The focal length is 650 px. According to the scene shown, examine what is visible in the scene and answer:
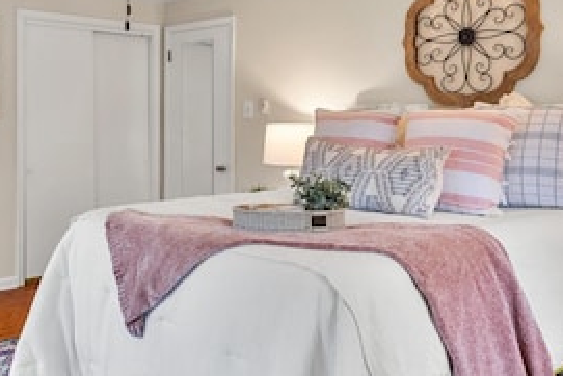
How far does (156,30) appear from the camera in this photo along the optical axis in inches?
212

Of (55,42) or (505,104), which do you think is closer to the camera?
(505,104)

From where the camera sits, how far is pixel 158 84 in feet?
17.9

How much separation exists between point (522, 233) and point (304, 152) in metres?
1.40

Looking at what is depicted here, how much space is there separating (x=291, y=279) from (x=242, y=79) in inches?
128

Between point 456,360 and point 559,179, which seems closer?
point 456,360

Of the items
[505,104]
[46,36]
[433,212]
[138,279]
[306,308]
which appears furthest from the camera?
[46,36]

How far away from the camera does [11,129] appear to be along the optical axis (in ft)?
14.9

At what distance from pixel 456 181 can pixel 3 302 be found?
3.12 metres

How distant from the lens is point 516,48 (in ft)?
11.2

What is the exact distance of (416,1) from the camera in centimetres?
379

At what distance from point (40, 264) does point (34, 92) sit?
4.31 ft

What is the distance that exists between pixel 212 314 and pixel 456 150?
145 centimetres

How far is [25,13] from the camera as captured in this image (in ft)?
14.7

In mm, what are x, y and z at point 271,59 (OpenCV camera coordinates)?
(-84, -936, 4635)

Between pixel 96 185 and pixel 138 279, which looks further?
pixel 96 185

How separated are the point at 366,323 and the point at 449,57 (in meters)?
2.36

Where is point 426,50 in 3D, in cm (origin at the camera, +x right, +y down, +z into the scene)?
(82, -79, 377)

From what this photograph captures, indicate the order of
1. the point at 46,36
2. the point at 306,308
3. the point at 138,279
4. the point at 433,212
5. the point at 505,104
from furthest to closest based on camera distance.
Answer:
the point at 46,36
the point at 505,104
the point at 433,212
the point at 138,279
the point at 306,308

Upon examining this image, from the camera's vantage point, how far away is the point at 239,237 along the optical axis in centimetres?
207

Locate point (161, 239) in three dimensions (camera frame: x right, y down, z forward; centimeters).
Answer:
(-41, 17, 220)

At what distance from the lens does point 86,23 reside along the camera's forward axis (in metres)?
4.87

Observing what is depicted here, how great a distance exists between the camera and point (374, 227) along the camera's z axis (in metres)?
2.32
